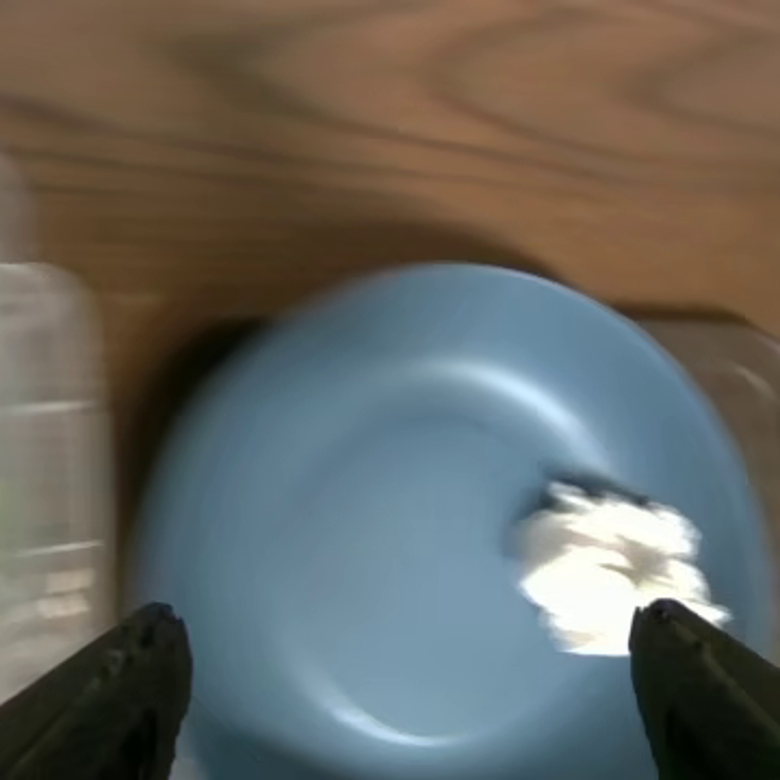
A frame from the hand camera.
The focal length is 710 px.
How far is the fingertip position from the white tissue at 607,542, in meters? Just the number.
0.176
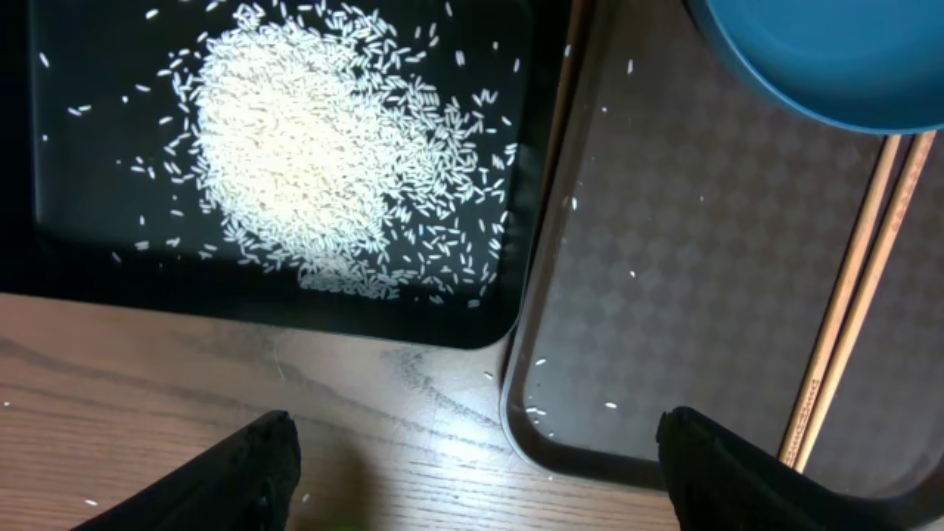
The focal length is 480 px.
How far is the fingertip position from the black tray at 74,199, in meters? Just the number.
0.271
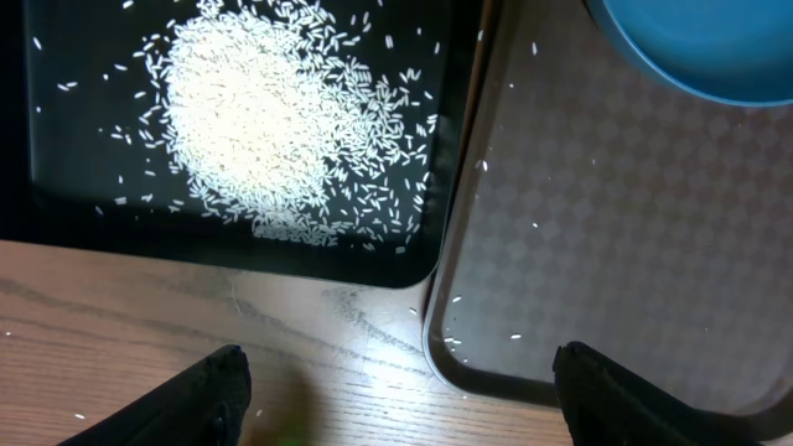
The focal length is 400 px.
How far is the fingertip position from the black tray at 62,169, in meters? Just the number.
0.271
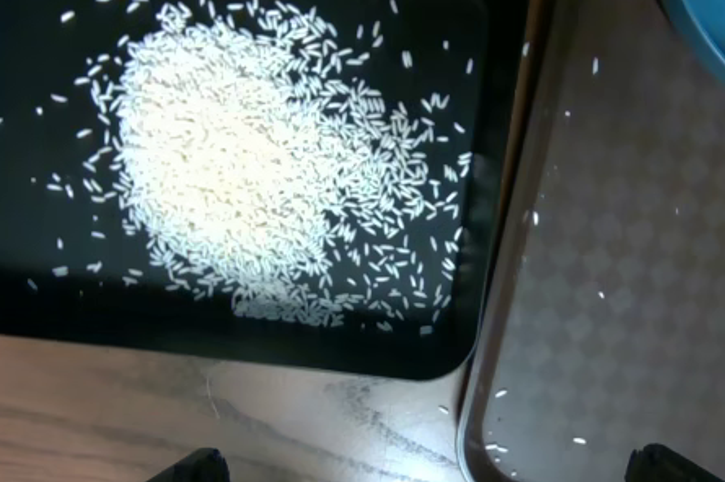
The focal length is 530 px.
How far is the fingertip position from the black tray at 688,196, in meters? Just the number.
0.225
